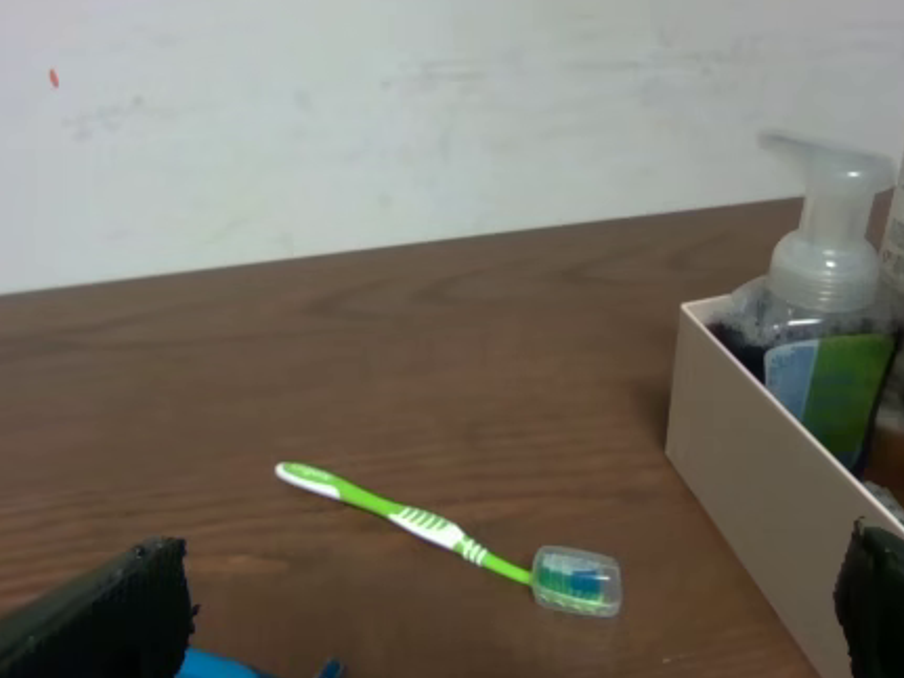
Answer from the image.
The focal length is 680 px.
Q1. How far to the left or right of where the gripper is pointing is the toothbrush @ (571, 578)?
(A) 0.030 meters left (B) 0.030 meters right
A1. B

